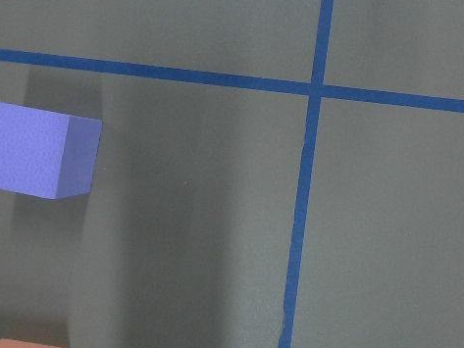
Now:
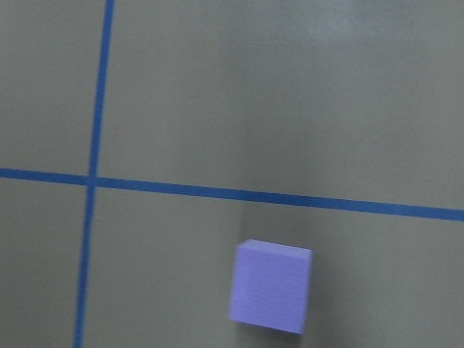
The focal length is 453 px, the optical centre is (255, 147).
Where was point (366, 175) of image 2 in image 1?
[170, 39]
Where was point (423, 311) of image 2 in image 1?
[224, 189]
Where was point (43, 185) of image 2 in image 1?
out of view
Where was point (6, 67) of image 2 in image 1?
out of view
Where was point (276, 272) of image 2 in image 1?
[35, 131]
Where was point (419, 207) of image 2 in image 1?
[226, 75]
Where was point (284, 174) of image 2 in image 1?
[79, 34]
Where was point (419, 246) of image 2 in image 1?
[223, 119]
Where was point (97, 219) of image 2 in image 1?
out of view
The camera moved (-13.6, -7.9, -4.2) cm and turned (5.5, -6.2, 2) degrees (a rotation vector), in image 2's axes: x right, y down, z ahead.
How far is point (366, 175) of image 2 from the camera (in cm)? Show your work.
In image 1: (170, 39)
Lens distortion: small
Without the rotation = (170, 39) rotated by (-5.5, 6.2, -2) degrees = (218, 87)
Parallax in x = 218 - 366 = -148 px
Pixels from centre = 218 - 255 = -37 px
Depth = (focal length × move right - pixels from centre × move ahead) / parallax = (453 × (-13.6) - (-37) × (-4.2)) / (-148) = (-6160.8 - 155.4) / (-148) = -6316.2 / (-148) = 42.7 cm
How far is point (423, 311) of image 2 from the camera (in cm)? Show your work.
In image 1: (224, 189)
Lens distortion: small
Without the rotation = (224, 189) rotated by (-5.5, 6.2, -2) degrees = (275, 234)
Parallax in x = 275 - 423 = -148 px
Pixels from centre = 275 - 255 = 20 px
Depth = (focal length × move right - pixels from centre × move ahead) / parallax = (453 × (-13.6) - 20 × (-4.2)) / (-148) = (-6160.8 - (-84)) / (-148) = -6076.8 / (-148) = 41.1 cm
